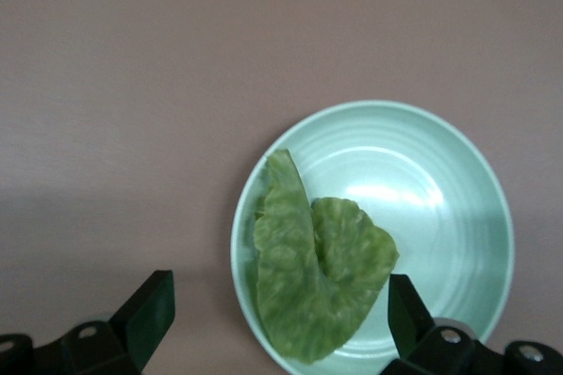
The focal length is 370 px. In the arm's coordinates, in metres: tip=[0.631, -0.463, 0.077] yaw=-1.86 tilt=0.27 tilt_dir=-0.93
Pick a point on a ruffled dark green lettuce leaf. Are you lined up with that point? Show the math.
Ruffled dark green lettuce leaf: pixel (315, 270)
Where the gripper would land: (272, 268)
Offset right in the picture ~ 0.027 m
Offset up in the picture ~ -0.002 m
Picture right, in the arm's axes = (cos(yaw), sin(yaw)) = (cos(-1.86), sin(-1.86)) = (-0.285, -0.958)
Picture up, in the arm's axes = (-sin(yaw), cos(yaw)) = (0.958, -0.285)
Move = offset right * picture right + offset up * picture up = 0.027 * (-0.285, -0.958) + (-0.002) * (0.958, -0.285) = (-0.010, -0.025) m
Target = tip + move = (0.631, -0.463) + (-0.010, -0.025) = (0.621, -0.488) m
Distance to move = sqrt((-0.010)**2 + (-0.025)**2) = 0.027 m
Lined up (within 0.02 m)? 0.027 >= 0.02, so no
